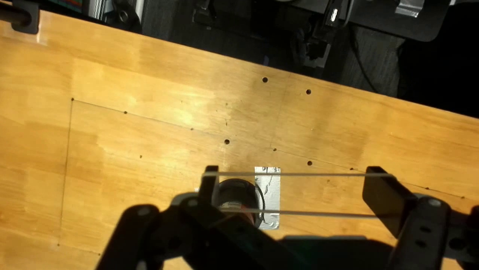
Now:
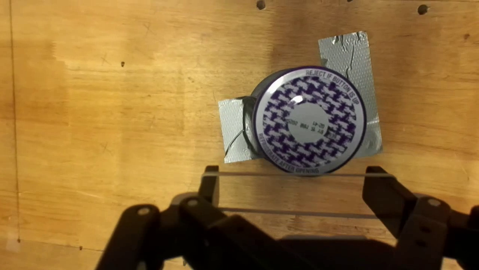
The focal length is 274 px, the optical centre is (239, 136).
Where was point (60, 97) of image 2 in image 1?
[97, 167]
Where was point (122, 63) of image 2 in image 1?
[141, 156]
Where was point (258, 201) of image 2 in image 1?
hidden
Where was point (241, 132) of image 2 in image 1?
hidden
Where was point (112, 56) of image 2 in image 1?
[135, 151]
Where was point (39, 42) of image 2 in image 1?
[88, 133]
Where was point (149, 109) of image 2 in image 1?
[153, 184]
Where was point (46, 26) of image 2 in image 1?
[94, 125]
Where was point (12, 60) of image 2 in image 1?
[68, 140]
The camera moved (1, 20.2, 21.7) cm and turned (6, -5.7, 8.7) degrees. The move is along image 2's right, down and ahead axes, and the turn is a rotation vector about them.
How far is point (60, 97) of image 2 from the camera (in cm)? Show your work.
In image 1: (97, 167)
Lens distortion: small
Without the rotation = (97, 167) rotated by (-6, 5.7, -8.7) degrees = (136, 213)
Parallax in y = 213 - 97 = 116 px
Pixels from centre = 213 - 136 = 77 px
Depth = (focal length * move down - pixels from centre * move ahead) / parallax = (274 * 20.2 - 77 * 21.7) / 116 = (5534.8 - 1670.9) / 116 = 3863.9 / 116 = 33.3 cm
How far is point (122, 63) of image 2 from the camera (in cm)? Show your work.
In image 1: (141, 156)
Lens distortion: small
Without the rotation = (141, 156) rotated by (-6, 5.7, -8.7) degrees = (176, 197)
Parallax in y = 197 - 63 = 134 px
Pixels from centre = 197 - 136 = 61 px
Depth = (focal length * move down - pixels from centre * move ahead) / parallax = (274 * 20.2 - 61 * 21.7) / 134 = (5534.8 - 1323.7) / 134 = 4211.1 / 134 = 31.4 cm
